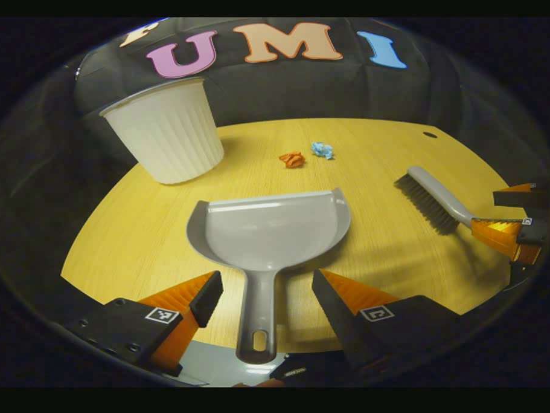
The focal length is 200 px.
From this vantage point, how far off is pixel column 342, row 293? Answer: roughly 105 millimetres
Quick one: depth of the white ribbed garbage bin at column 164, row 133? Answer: roughly 279 millimetres
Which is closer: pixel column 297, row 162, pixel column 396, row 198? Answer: pixel column 396, row 198
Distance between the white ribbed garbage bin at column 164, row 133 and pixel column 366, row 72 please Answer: roughly 672 millimetres
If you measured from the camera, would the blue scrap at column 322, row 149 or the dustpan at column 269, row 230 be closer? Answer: the dustpan
